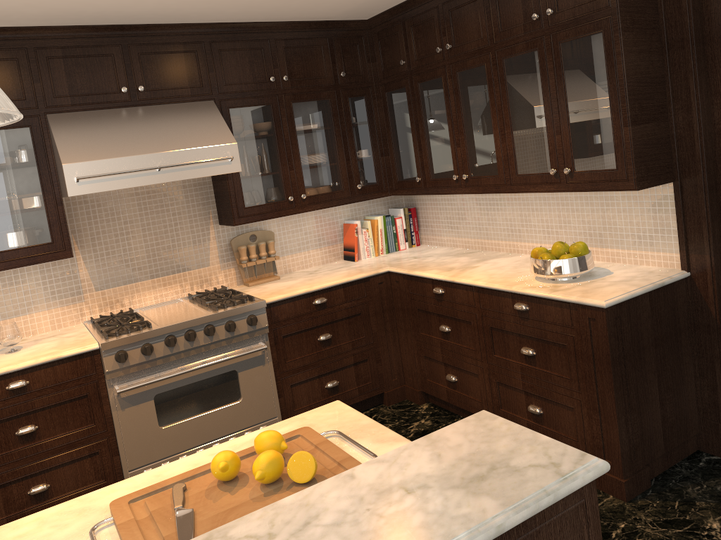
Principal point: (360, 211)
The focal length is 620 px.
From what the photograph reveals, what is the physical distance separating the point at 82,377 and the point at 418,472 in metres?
2.57

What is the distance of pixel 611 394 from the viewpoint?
2717mm

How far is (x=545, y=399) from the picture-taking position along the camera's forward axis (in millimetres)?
3096

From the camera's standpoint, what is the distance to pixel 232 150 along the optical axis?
3.57 metres

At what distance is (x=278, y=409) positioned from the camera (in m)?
3.71

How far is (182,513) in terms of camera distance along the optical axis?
1.41 meters

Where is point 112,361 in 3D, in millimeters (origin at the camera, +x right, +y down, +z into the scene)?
(-1275, 774, 3194)

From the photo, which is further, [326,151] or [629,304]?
[326,151]

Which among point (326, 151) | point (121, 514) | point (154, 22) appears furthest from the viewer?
point (326, 151)

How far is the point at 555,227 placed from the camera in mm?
3628

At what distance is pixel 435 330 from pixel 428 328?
70 mm

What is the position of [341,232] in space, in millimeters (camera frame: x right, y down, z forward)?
(-144, 157, 4624)

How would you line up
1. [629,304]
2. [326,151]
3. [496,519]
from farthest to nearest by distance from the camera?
1. [326,151]
2. [629,304]
3. [496,519]

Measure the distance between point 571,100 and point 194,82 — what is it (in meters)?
2.17

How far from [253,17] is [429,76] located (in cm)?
114

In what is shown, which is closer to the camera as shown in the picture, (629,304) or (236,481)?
(236,481)

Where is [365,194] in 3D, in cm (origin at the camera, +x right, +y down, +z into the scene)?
(3, -12, 438)

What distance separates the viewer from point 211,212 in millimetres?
4121

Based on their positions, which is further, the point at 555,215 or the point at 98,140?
the point at 555,215

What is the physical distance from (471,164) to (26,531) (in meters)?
2.86

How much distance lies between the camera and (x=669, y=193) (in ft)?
9.78

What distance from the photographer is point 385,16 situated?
4186mm

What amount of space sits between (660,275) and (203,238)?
2.71 metres
